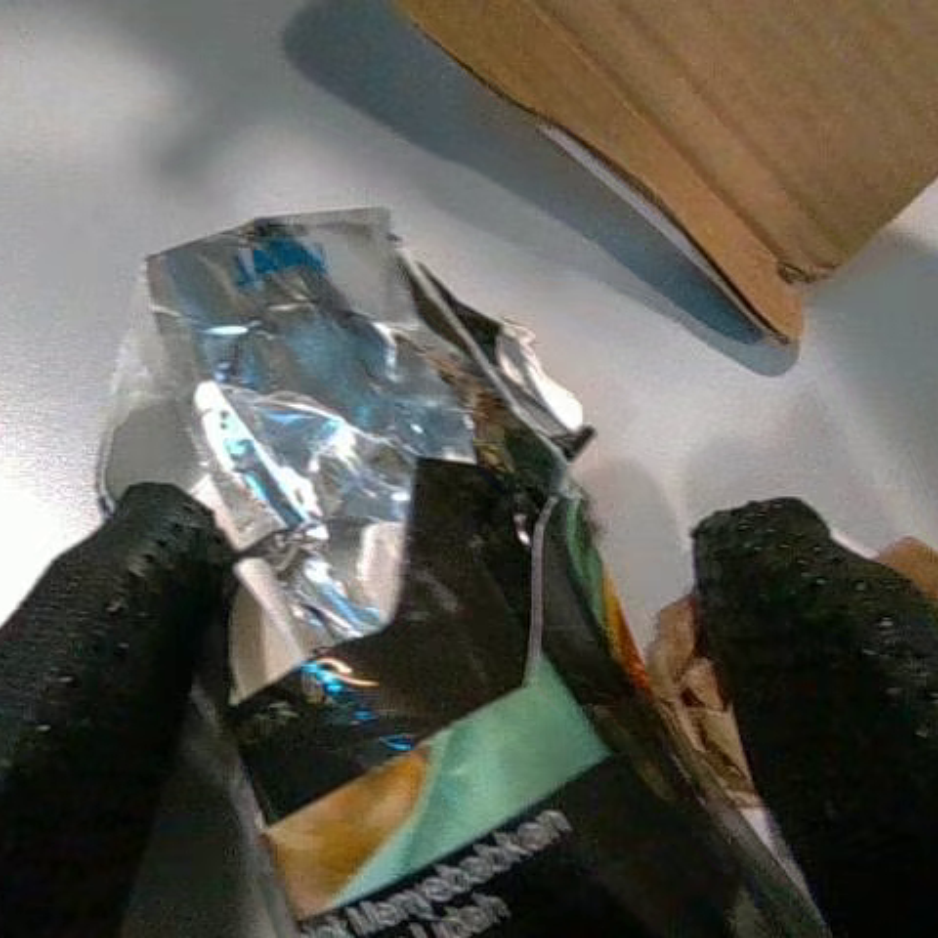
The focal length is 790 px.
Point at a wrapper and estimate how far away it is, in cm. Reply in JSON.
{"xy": [464, 767], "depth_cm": 7.2}
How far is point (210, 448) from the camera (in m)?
0.095
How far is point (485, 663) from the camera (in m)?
0.077
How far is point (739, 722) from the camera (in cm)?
8.9
